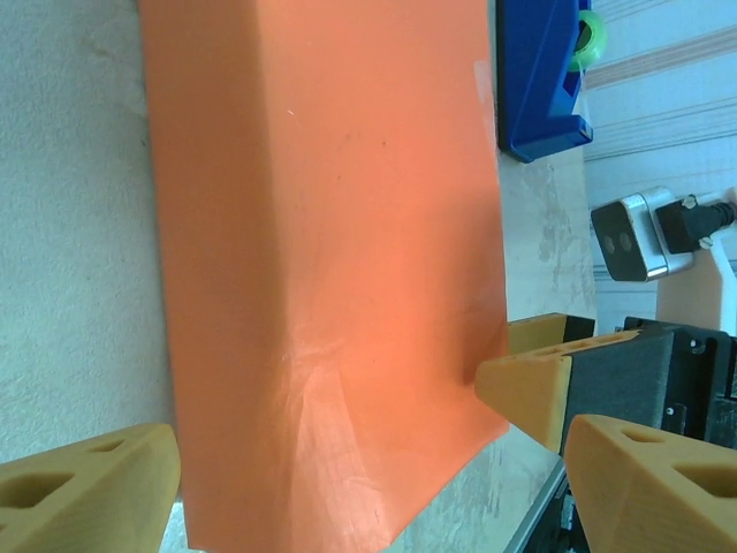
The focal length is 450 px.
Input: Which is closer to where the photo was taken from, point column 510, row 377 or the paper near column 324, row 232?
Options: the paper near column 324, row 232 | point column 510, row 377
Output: the paper near column 324, row 232
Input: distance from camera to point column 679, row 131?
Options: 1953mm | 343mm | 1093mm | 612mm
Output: 612mm
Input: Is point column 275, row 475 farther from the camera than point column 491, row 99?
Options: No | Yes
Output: No
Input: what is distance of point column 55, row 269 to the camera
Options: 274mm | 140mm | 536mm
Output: 140mm
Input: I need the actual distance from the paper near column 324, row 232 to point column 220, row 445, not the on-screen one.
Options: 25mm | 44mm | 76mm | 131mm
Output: 76mm
